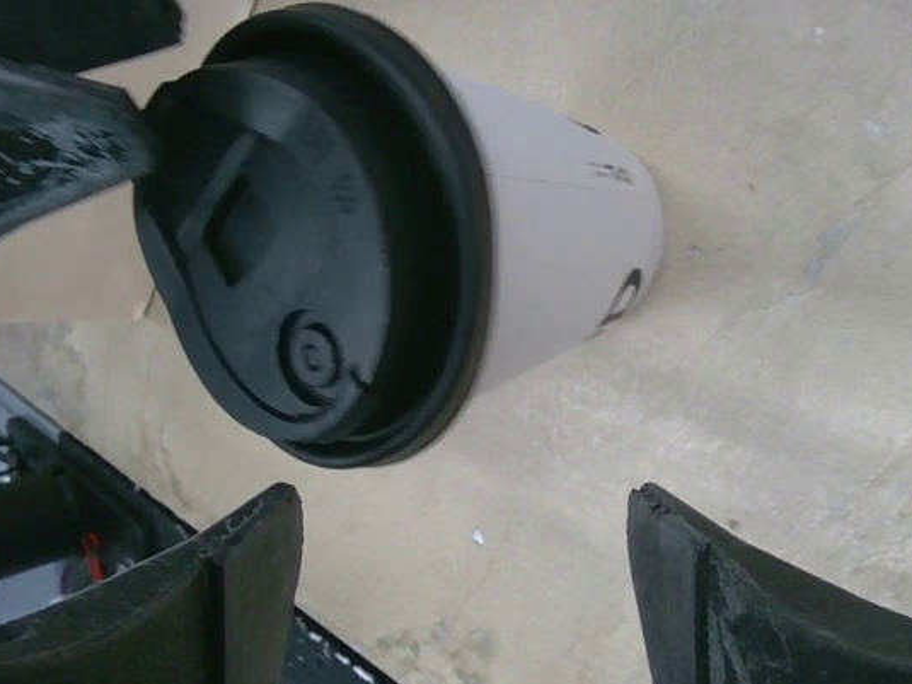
Please say distance from gripper finger tip until the black sip lid @ (316, 195). No need to be exact. -> 0.06m
